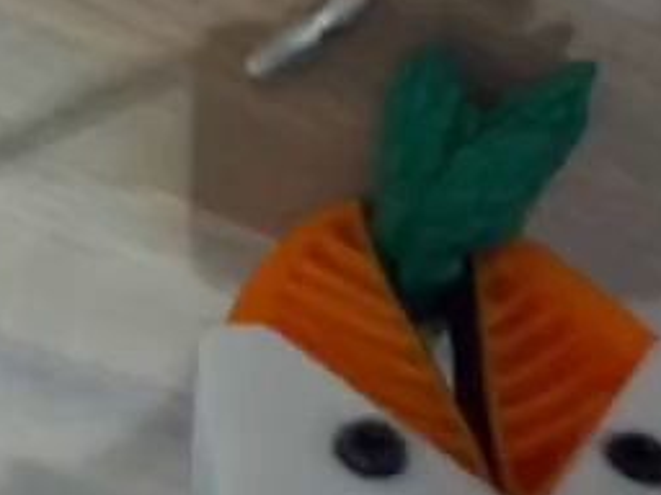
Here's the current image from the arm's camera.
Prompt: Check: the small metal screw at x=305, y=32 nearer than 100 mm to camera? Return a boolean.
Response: False

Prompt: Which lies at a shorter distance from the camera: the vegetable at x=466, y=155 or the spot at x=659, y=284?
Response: The vegetable at x=466, y=155

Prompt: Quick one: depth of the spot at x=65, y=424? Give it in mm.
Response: 228 mm

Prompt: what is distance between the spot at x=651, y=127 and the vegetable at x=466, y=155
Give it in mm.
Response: 35 mm

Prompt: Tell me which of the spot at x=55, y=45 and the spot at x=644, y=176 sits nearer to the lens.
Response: The spot at x=55, y=45

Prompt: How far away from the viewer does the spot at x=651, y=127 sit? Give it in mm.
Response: 186 mm

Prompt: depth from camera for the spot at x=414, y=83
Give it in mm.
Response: 180 mm

